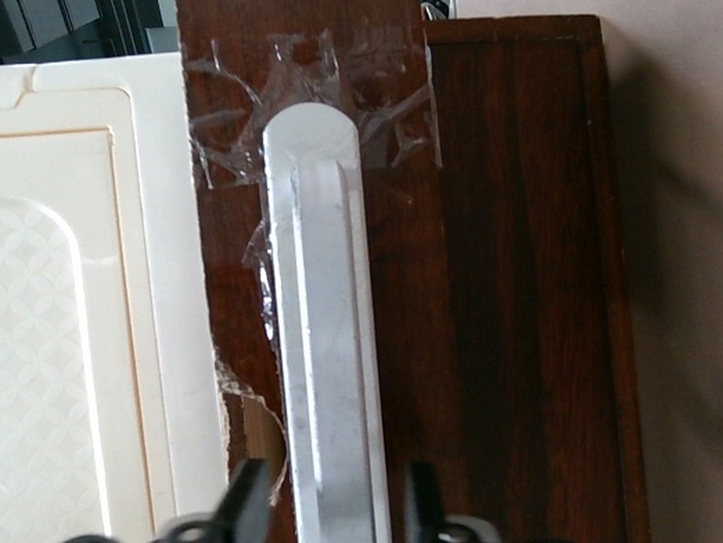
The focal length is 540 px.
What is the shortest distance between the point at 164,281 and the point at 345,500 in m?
0.155

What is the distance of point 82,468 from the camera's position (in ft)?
0.861

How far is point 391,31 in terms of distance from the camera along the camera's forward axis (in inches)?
7.04

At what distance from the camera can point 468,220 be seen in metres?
0.264

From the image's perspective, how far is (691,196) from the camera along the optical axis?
21.6cm

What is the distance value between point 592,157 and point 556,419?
5.27 inches

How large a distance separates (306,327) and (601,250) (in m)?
0.184

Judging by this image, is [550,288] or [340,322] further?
[550,288]

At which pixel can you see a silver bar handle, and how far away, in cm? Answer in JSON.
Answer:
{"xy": [323, 308], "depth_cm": 14.8}

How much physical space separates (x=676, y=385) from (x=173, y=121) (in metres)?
0.266

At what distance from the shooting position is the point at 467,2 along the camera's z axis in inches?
18.60

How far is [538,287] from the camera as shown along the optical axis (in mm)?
268

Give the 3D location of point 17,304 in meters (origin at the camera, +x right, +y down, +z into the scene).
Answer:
(-0.167, 0.016, 0.260)

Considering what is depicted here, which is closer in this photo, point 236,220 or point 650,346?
point 236,220

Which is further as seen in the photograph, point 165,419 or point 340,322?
point 165,419

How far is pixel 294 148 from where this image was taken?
0.159 metres

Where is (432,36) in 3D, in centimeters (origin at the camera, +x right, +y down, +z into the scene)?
(3.4, -11.2, 25.9)

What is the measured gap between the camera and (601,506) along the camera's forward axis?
277 mm
